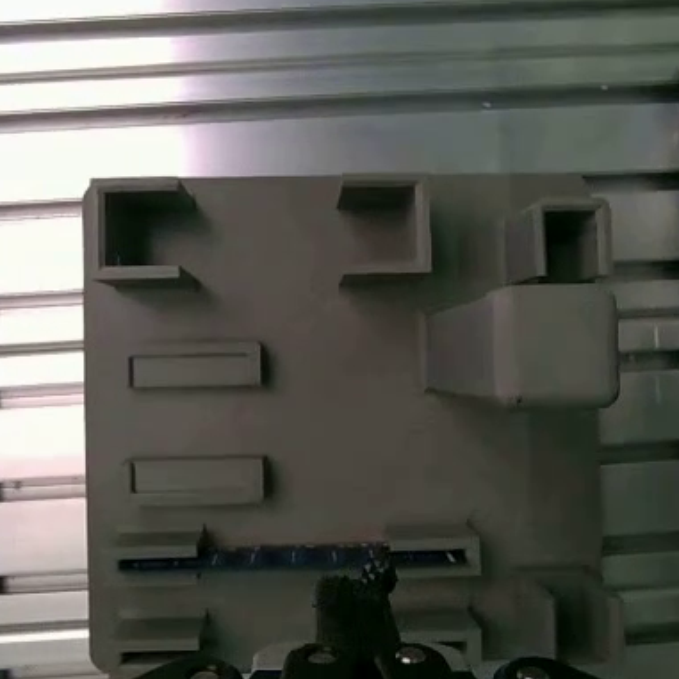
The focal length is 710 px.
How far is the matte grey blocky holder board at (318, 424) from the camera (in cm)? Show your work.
Actual size ≈ 21.6 cm
Edge pixels: (86, 428), (594, 421)
Size in the image = √((594 − 86)² + (428 − 421)²) = 508 px
Depth = focal length × actual size ÷ size in the image = 710 × 21.6 ÷ 508 = 30.2 cm
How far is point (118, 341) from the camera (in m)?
0.297
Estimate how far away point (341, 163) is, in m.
0.307
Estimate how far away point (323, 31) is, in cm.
30.9
